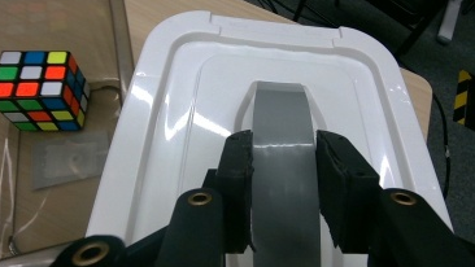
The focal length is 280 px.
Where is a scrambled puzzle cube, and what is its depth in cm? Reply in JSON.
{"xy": [38, 92], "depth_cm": 24.1}
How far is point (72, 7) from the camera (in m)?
0.253
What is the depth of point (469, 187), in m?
1.102
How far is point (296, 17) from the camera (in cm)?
117.6
